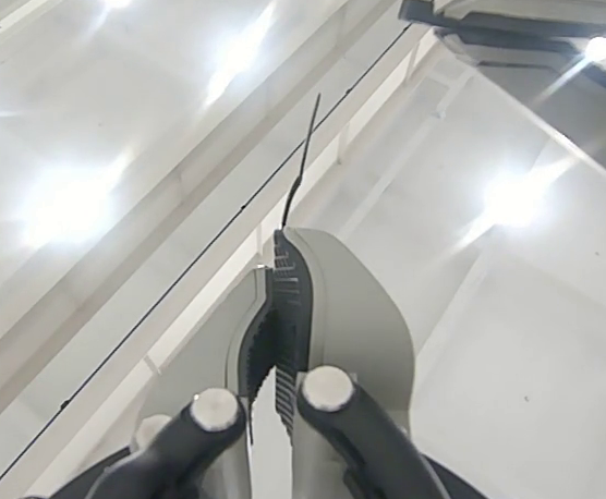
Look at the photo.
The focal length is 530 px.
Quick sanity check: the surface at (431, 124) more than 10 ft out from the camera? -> yes
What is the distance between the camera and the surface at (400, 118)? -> 13.7 ft
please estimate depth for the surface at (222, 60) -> 13.0 ft
